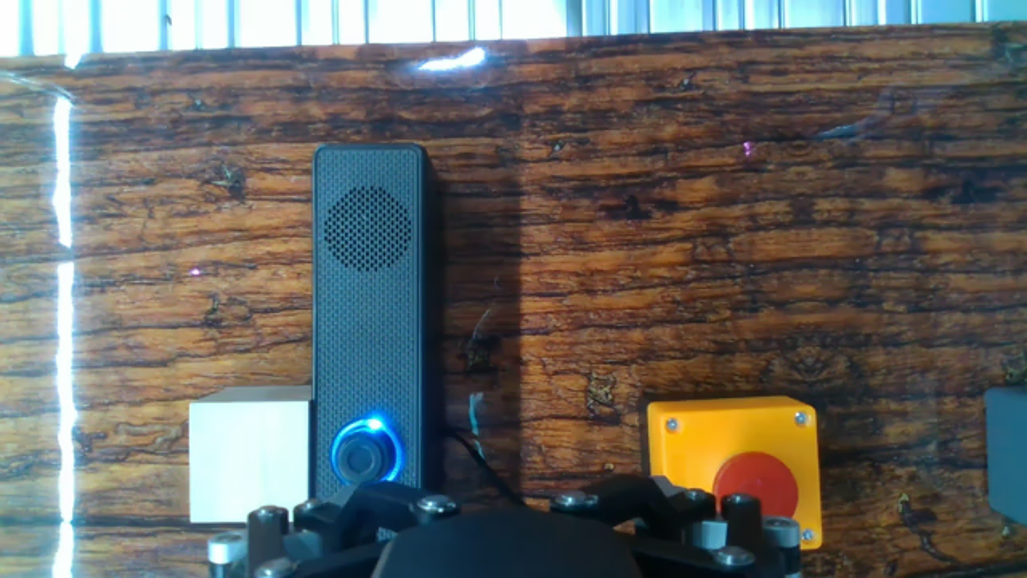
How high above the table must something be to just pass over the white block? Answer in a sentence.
It reaches 2.3 inches.
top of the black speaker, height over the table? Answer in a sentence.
It reaches 2.6 inches.
